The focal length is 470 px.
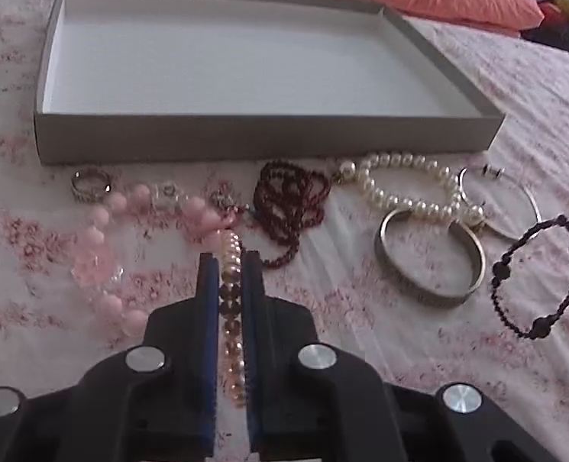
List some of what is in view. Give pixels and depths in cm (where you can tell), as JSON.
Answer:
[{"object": "black bead bracelet", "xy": [532, 277]}, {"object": "small ring", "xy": [92, 183]}, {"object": "metal bangle", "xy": [431, 262]}, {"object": "chunky pink bead necklace", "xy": [108, 258]}, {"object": "shallow grey tray", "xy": [269, 137], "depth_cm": 26.4}, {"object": "dark red bead string", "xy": [292, 201]}]

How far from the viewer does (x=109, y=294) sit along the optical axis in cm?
18.5

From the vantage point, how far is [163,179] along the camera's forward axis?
9.83 inches

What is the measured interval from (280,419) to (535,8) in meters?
1.67

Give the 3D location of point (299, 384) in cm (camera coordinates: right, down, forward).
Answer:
(0.3, 2.5, 7.4)

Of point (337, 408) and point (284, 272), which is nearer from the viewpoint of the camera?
point (337, 408)

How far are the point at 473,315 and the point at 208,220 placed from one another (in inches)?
5.87

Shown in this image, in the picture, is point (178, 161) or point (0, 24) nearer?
point (178, 161)

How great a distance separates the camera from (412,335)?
221 millimetres

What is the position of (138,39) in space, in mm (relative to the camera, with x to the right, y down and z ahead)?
(-116, -152, 341)

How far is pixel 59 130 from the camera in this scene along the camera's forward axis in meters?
0.22

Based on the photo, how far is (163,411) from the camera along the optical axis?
0.07 m

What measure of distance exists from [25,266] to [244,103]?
7.32 inches

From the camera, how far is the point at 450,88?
37.9 centimetres

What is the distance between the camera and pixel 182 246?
224 millimetres

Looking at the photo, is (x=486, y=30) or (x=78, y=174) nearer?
(x=78, y=174)

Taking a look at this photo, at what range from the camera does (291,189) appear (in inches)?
10.45

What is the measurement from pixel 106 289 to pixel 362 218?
0.15m
